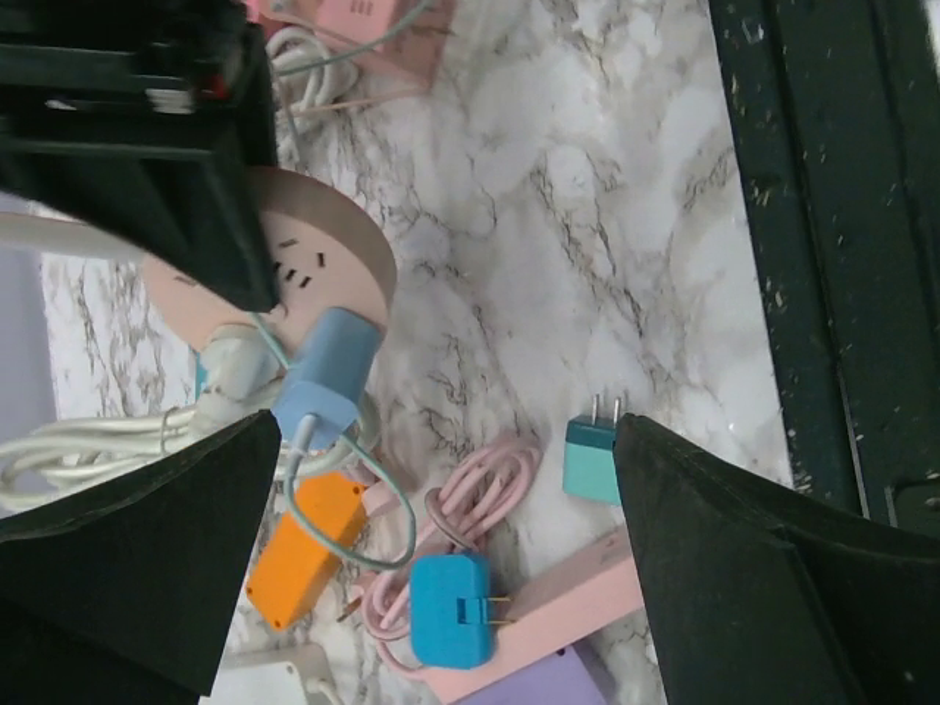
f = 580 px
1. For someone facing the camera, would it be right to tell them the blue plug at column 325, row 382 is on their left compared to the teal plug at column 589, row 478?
no
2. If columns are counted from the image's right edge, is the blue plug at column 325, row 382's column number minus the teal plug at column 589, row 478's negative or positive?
positive
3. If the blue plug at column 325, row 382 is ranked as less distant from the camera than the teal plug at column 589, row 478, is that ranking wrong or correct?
correct
